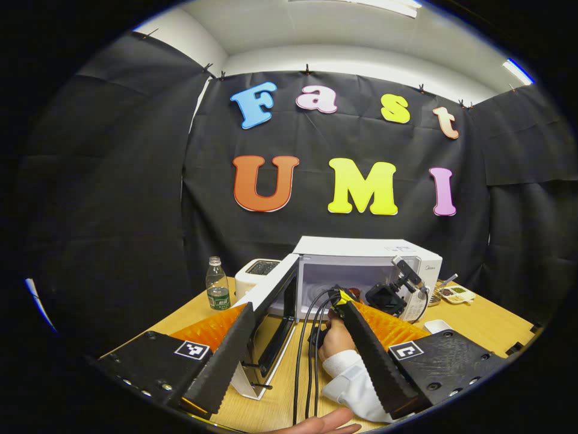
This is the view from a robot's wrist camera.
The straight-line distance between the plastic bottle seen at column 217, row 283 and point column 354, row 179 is 72.4 cm.
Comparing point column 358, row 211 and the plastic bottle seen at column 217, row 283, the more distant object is point column 358, row 211.
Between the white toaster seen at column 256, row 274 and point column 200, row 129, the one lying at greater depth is point column 200, row 129.
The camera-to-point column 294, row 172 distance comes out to 84.0 cm.
